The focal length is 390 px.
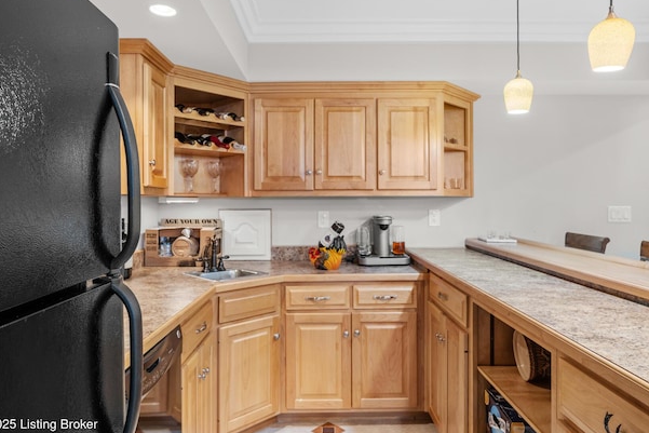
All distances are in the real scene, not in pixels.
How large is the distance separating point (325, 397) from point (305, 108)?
6.07ft

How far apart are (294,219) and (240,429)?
1.44 meters

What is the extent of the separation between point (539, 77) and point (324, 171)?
164cm

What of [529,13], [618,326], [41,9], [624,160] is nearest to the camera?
[41,9]

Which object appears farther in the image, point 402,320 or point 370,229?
point 370,229

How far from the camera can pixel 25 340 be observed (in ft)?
1.46

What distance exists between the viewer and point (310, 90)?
8.78 feet

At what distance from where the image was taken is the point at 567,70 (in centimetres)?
274

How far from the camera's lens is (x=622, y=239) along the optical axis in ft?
10.1

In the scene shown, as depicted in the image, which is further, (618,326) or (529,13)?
(529,13)

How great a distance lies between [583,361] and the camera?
928mm

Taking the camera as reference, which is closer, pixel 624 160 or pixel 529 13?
pixel 529 13

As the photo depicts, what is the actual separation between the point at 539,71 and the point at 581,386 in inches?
95.8

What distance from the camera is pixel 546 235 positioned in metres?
3.09

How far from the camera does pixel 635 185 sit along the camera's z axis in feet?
10.2

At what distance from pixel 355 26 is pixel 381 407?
2.46 meters

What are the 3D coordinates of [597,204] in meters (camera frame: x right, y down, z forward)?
(2.15, -0.09, 3.10)

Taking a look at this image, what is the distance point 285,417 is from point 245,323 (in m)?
0.69

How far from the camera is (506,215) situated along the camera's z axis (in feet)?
10.2

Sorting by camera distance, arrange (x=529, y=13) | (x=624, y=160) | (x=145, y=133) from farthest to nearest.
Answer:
(x=624, y=160), (x=529, y=13), (x=145, y=133)

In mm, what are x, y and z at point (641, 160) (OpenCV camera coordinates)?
(2488, -441, 3093)

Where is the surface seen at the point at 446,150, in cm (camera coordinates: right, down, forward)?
(91, -49, 294)

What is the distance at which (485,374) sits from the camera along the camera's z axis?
5.48 feet
